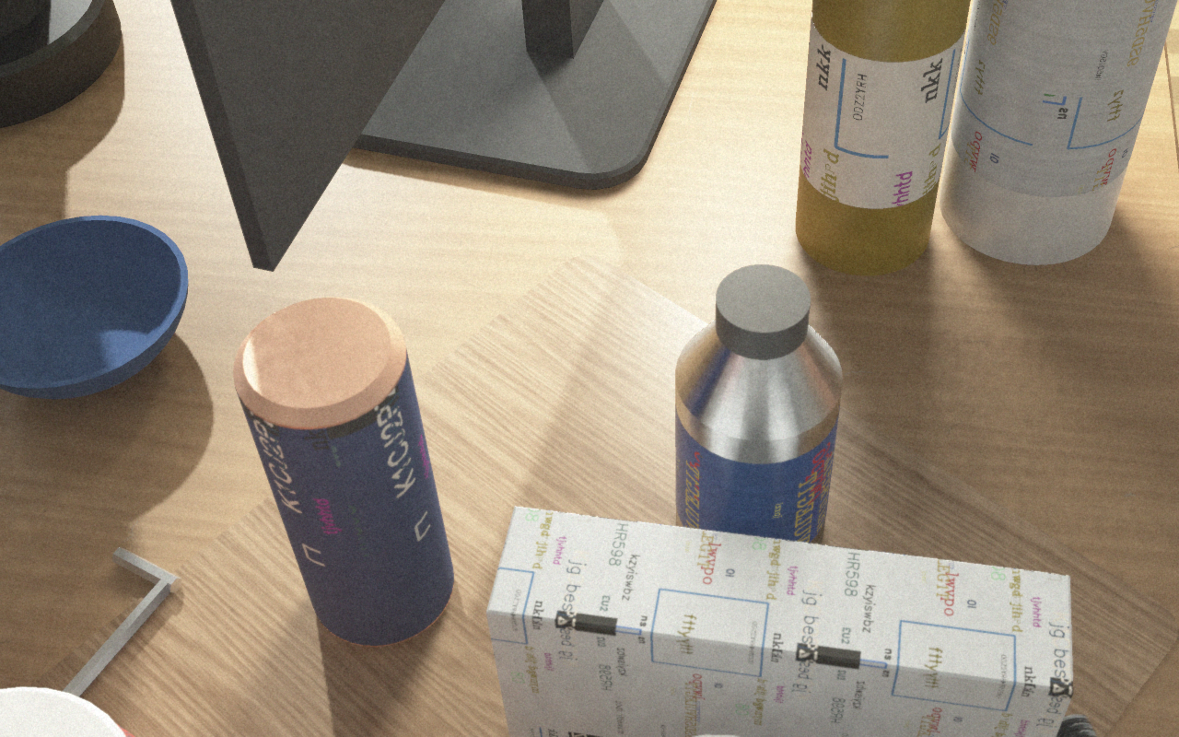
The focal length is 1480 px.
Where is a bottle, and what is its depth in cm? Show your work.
Position in the image: (757, 413)
Edges: (675, 389), (838, 409)
Apparent size = √((838 − 675)² + (409 − 389)²) = 164 px
True size ≈ 5.4 cm
Distance = focal length × true size / apparent size = 1480 × 5.4 / 164 = 48.7 cm
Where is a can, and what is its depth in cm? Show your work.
Position in the image: (348, 466)
Edges: (274, 499), (426, 445)
Apparent size = √((426 − 274)² + (499 − 445)²) = 161 px
True size ≈ 5.1 cm
Distance = focal length × true size / apparent size = 1480 × 5.1 / 161 = 46.9 cm
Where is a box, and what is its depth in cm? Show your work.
Position in the image: (766, 637)
Edges: (487, 621), (1070, 621)
Apparent size = 1070 − 487 = 583 px
True size ≈ 17.0 cm
Distance = focal length × true size / apparent size = 1480 × 17.0 / 583 = 43.2 cm
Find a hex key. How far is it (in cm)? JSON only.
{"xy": [132, 622], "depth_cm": 54.0}
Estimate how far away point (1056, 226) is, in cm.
62.7
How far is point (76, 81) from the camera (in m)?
0.747
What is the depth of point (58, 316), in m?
0.648
